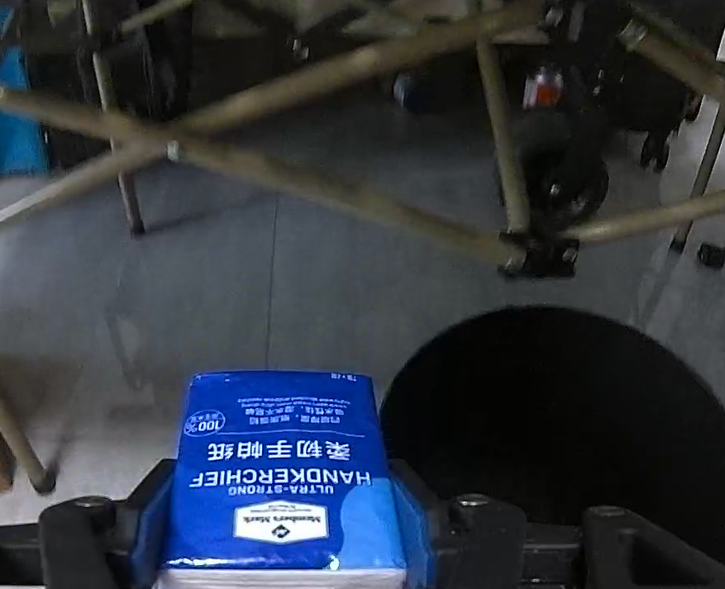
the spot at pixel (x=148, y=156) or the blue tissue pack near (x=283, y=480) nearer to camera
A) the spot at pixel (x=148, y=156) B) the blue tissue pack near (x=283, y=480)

B) the blue tissue pack near (x=283, y=480)

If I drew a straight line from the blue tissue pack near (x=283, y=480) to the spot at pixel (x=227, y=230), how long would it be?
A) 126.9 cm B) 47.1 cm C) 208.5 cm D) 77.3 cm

D) 77.3 cm

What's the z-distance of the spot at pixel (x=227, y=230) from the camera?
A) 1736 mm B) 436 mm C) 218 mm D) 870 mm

D) 870 mm

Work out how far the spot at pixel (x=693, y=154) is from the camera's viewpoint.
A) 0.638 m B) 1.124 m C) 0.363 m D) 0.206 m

B) 1.124 m

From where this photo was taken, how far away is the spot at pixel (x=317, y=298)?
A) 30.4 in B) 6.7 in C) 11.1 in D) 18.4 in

A) 30.4 in

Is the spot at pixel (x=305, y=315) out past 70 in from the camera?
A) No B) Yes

A) No

